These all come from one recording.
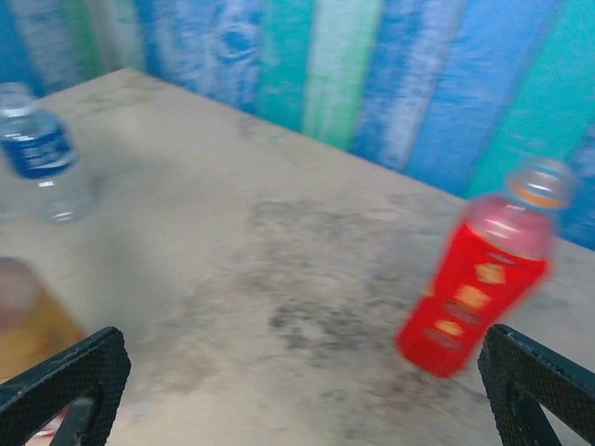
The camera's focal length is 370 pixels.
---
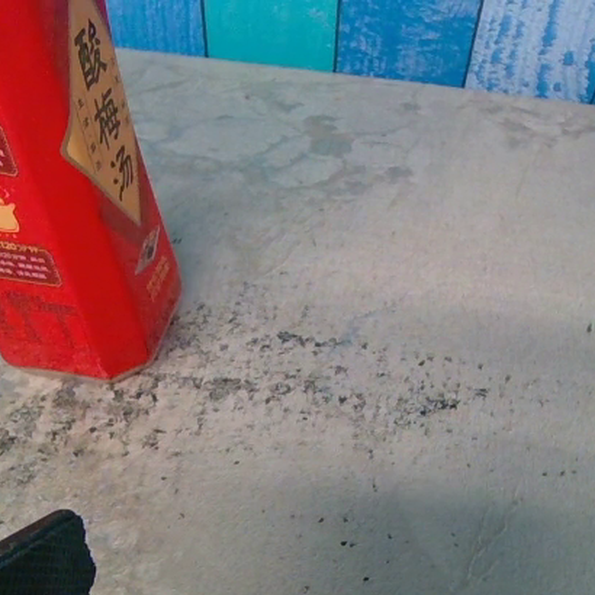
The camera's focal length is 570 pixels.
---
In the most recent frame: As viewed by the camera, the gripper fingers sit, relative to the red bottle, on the right.
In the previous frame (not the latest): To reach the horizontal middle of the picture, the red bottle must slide left.
